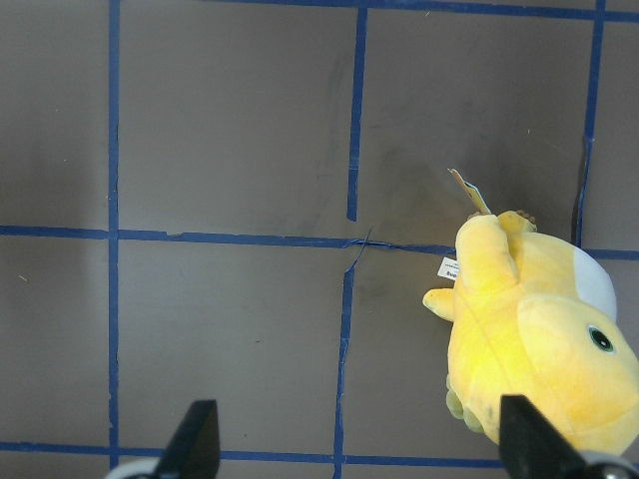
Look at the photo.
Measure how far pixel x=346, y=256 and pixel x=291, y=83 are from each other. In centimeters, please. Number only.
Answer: 18.2
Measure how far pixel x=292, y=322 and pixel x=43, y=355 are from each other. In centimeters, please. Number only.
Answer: 26.2
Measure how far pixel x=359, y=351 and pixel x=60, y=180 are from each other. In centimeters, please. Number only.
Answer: 35.1
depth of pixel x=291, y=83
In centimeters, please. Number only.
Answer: 45.8
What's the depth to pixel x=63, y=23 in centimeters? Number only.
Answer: 45.1
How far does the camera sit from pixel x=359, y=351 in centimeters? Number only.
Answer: 48.4
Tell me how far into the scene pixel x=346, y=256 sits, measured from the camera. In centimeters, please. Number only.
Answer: 47.5
